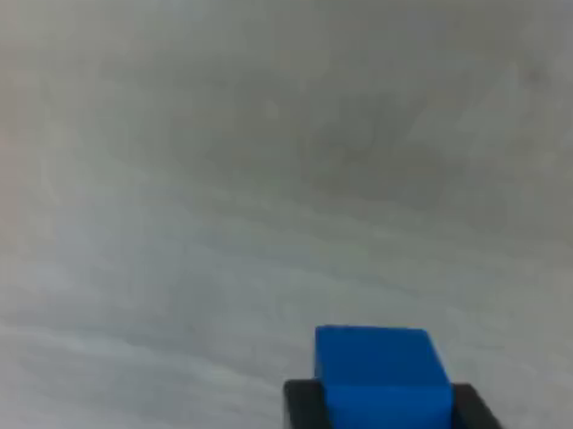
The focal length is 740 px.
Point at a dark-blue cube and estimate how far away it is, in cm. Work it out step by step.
Pixel: (382, 374)
Edge pixels: (326, 393), (451, 393)
Apparent size = 451 - 326 = 125 px
Physical size ≈ 2.3 cm
Distance from the camera = focal length × physical size / apparent size = 740 × 2.3 / 125 = 13.6 cm
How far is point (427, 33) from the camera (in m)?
0.22
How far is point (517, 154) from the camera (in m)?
0.23
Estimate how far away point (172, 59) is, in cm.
23.0
